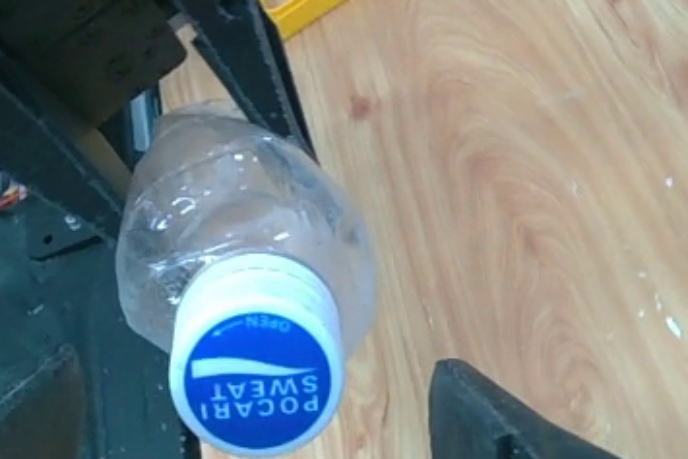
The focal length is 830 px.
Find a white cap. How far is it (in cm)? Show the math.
Pixel: (256, 361)
Edge pixels: (256, 254), (256, 456)
Apparent size = 456 − 254 = 202 px
Actual size ≈ 3.4 cm
Depth = focal length × actual size / apparent size = 830 × 3.4 / 202 = 14.0 cm
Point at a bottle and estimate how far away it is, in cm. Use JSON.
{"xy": [245, 274], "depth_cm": 14.3}
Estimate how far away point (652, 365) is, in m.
0.331
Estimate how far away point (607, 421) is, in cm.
32.7
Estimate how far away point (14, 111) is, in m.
0.193
